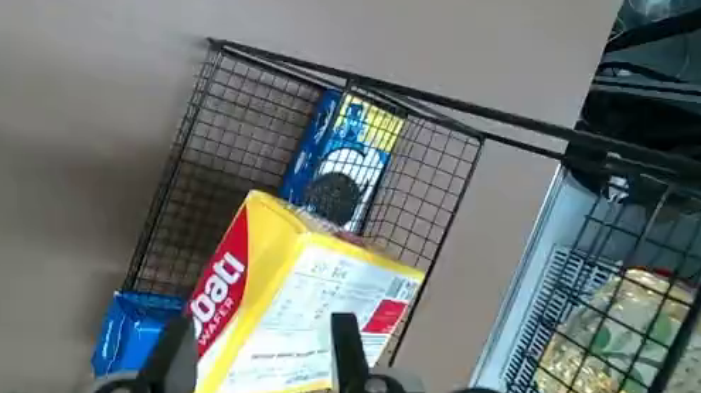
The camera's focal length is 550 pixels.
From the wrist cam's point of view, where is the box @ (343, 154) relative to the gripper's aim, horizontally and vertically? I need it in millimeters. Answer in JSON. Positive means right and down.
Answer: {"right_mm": 47, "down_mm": -10}
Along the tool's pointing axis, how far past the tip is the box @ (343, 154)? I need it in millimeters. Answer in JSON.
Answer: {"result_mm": 312}
